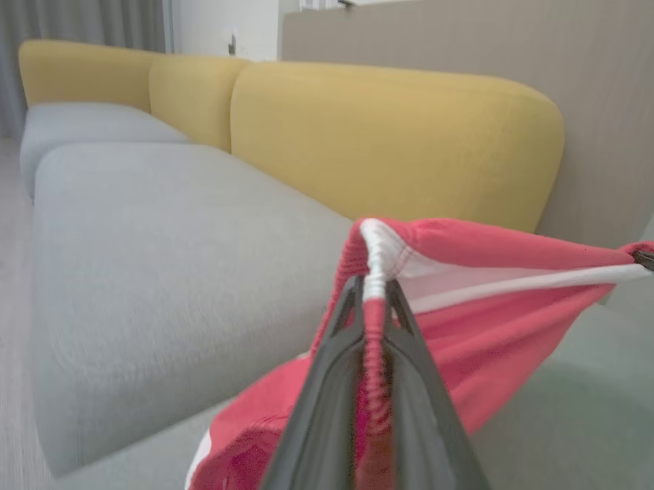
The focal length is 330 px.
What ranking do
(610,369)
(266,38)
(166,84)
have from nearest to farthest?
(610,369) < (266,38) < (166,84)

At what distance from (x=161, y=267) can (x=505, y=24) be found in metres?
0.91

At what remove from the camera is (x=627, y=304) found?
0.81 meters

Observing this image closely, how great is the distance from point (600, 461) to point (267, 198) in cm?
70.5

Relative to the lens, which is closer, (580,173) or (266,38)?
(580,173)

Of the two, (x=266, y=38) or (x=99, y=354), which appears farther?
(x=266, y=38)

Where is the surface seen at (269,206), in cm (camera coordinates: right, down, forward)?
(-11.8, -8.0, 72.3)

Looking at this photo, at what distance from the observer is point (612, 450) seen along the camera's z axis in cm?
22.5

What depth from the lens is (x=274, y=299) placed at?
1.479ft

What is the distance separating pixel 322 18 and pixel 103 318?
133.0cm

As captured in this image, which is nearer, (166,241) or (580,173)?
(166,241)

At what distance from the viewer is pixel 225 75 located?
1.36 meters

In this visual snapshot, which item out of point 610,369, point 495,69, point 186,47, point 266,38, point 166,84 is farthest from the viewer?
point 186,47

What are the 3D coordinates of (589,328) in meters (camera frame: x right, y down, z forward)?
(0.352, 0.112, 0.396)

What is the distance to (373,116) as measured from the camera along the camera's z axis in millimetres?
735

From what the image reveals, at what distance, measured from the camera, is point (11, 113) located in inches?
100.51

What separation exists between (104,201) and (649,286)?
4.187 ft

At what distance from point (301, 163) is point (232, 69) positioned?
0.65m

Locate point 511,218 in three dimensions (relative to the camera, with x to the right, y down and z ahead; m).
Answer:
(0.364, -0.053, 0.617)

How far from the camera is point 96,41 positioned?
2.66 m

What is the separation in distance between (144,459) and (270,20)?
5.771 feet

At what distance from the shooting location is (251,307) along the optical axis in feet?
1.42

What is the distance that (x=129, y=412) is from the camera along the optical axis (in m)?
0.34
